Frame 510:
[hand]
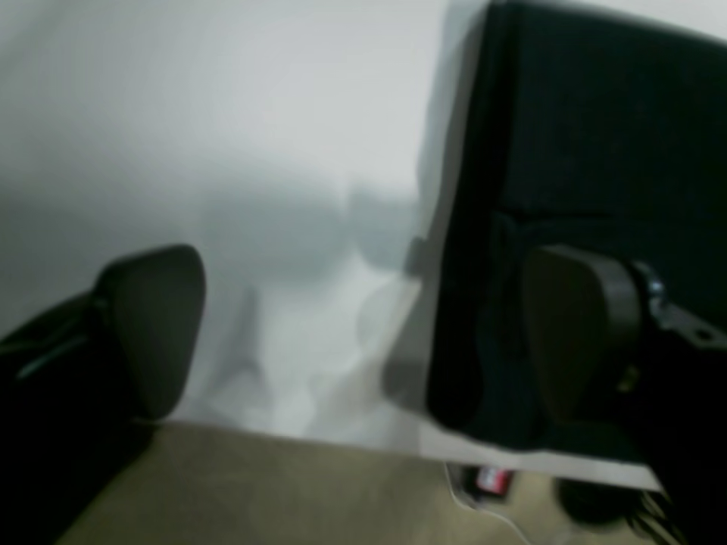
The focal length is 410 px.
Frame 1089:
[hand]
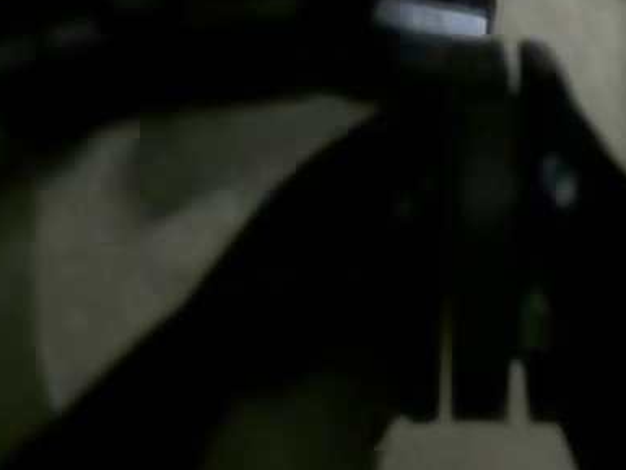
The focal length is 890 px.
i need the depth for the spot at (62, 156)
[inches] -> about 27.4 inches
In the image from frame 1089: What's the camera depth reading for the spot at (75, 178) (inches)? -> about 27.7 inches
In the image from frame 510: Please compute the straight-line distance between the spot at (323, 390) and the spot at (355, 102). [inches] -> about 4.9 inches
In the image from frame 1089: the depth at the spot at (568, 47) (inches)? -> about 24.9 inches
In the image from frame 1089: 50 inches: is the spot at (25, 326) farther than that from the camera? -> no
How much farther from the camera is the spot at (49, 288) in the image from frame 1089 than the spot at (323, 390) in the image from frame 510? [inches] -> 22.4 inches
